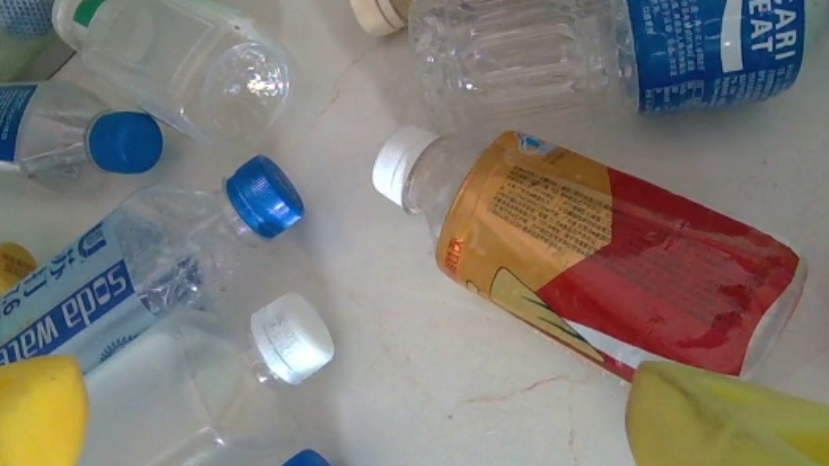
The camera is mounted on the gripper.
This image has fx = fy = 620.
Input: Is moving left what the red-orange labelled bottle near (619, 267) must do to come in line with the stationary gripper? (yes/no)
Output: Yes
Input: Would moving the gripper to the right take it toward the Pocari Sweat bottle near (619, 14)? (yes/no)
Output: Yes
Input: Which vertical direction in the image should the gripper move in to avoid contact with the Pocari Sweat bottle near (619, 14)?
Output: down
Input: If the red-orange labelled bottle near (619, 267) were slid to the Pocari Sweat bottle near (619, 14), which way would it move in the image, down or up?
Output: up
